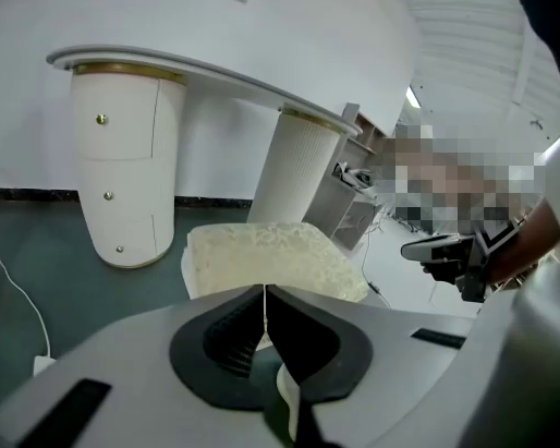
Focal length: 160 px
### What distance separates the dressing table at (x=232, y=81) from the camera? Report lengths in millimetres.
It's 308 millimetres away.

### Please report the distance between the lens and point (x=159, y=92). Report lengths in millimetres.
I'd say 276 millimetres.

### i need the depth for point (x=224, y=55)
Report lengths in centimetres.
51.6 centimetres.

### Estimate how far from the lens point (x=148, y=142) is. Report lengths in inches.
Point (x=148, y=142) sits about 13.3 inches away.

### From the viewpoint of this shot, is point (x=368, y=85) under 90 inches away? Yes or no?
Yes.

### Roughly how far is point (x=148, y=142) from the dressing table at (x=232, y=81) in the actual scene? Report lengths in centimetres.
Around 28.5 centimetres.

